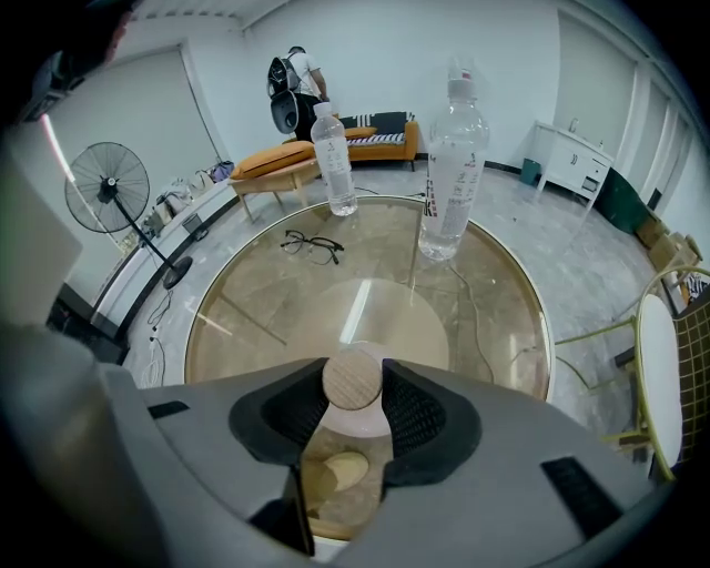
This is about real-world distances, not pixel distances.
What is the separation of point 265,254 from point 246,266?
5.4cm

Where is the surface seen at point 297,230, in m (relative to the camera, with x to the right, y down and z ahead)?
(-0.141, -0.121, 0.403)

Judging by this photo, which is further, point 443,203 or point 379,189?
point 379,189

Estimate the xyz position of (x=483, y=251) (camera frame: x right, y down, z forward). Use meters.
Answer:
(0.243, -0.052, 0.274)

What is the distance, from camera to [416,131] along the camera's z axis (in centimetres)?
146.3

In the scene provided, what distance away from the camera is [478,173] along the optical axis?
0.142 metres

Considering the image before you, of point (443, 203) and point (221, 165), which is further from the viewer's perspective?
point (221, 165)

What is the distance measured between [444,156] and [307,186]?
2038mm

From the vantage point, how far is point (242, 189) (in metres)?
1.060

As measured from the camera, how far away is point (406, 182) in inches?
59.56

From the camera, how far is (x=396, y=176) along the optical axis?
5.382ft

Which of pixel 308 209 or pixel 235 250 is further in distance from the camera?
pixel 235 250

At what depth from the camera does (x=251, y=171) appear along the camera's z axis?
0.806 m

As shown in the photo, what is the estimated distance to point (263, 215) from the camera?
5.187 ft

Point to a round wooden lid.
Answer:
(351, 378)

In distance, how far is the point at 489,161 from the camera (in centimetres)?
162.0

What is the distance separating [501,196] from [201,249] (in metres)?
3.090

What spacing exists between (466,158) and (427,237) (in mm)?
129
